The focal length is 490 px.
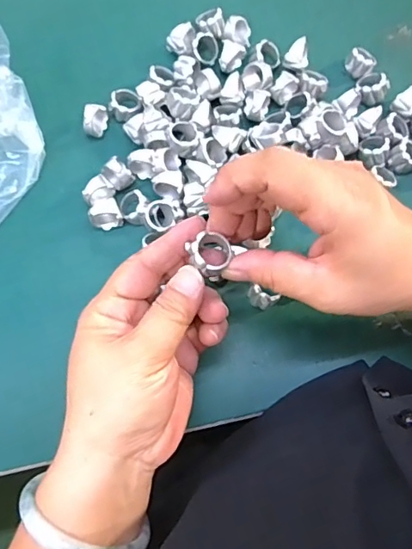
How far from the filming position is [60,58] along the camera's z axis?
0.386 metres

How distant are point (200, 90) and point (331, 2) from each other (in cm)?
13.2

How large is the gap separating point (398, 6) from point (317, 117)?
142 millimetres

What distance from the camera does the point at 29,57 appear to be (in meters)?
0.385

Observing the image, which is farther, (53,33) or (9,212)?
(53,33)

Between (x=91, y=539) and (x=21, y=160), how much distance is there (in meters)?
0.251

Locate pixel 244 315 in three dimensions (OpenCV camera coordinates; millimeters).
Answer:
(27, 28, 338)

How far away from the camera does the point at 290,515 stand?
19.9cm

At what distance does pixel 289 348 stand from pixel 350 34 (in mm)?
246

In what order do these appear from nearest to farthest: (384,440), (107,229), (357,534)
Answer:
(357,534) → (384,440) → (107,229)

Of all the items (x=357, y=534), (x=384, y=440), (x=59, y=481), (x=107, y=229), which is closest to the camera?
(x=357, y=534)

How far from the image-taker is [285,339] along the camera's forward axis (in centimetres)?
33.0

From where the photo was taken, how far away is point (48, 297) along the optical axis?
0.338 metres

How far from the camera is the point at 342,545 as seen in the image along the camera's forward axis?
0.583ft

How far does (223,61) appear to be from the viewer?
0.360m

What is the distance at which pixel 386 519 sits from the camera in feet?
0.580

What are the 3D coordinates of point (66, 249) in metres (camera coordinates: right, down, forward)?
(-0.096, -0.017, 0.344)

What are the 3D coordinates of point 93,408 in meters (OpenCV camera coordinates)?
(-0.052, 0.062, 0.228)

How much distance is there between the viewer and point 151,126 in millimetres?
343

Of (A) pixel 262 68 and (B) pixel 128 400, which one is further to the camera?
(A) pixel 262 68

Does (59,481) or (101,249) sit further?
(101,249)

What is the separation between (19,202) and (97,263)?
0.071m

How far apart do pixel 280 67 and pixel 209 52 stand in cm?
5.5
